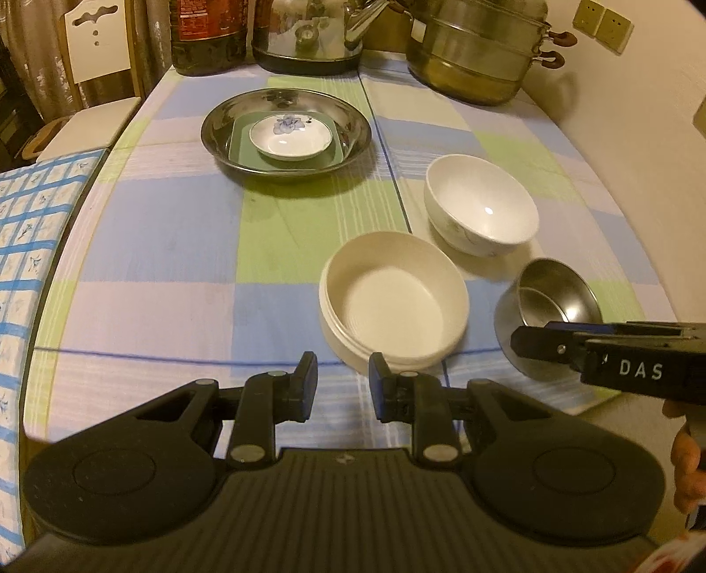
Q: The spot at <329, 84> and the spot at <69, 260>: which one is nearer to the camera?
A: The spot at <69, 260>
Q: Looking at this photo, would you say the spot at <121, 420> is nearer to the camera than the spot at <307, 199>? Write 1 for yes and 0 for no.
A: 1
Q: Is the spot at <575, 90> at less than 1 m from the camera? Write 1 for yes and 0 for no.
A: 1
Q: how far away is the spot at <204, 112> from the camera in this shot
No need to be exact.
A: Roughly 0.43 m
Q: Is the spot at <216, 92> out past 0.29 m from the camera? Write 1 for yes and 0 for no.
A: 1
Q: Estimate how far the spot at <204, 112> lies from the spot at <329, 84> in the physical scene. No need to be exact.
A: Roughly 0.23 m
